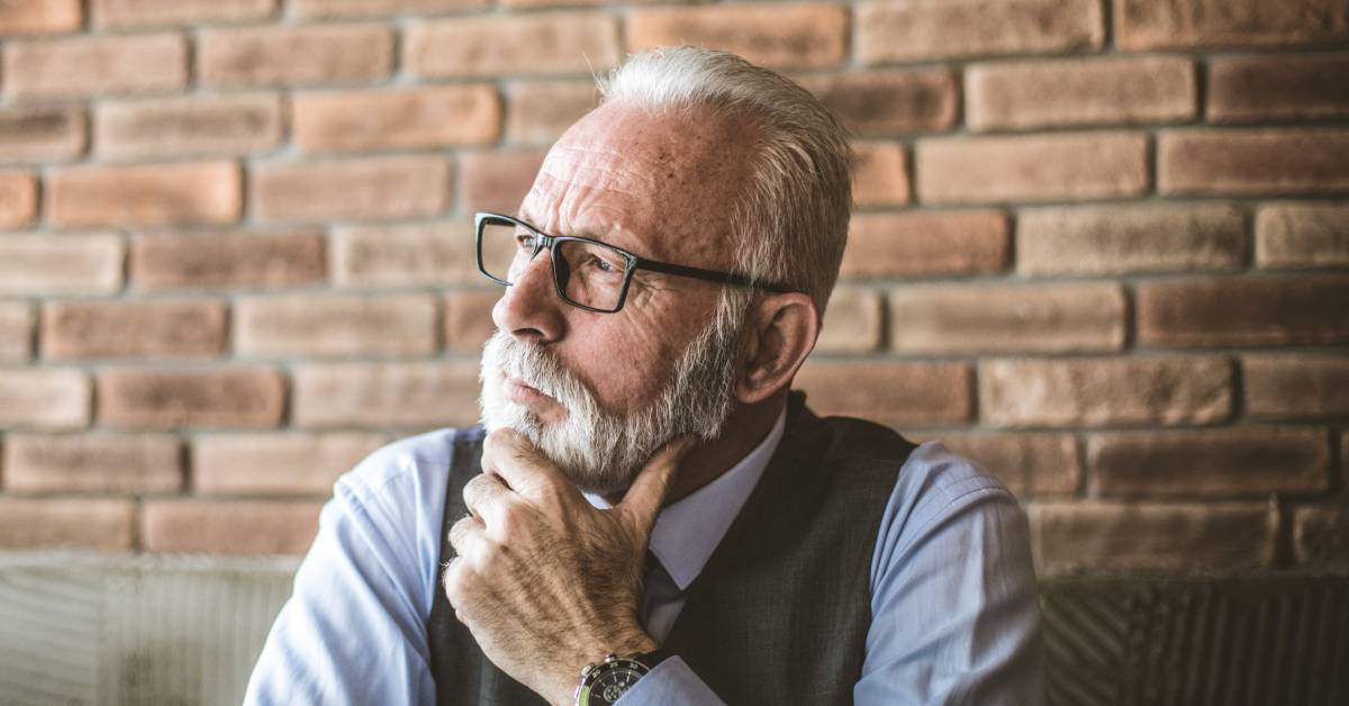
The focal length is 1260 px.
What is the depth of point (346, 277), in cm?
91.6
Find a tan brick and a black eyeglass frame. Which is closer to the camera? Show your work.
Tan brick: pixel (1104, 390), depth ≈ 86.7 cm
Black eyeglass frame: pixel (627, 256), depth ≈ 70.1 cm
Depths: 70.1 < 86.7
Answer: black eyeglass frame
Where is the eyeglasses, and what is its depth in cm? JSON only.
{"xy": [579, 262], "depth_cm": 72.0}
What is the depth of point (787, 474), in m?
0.760
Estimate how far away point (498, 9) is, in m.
0.911
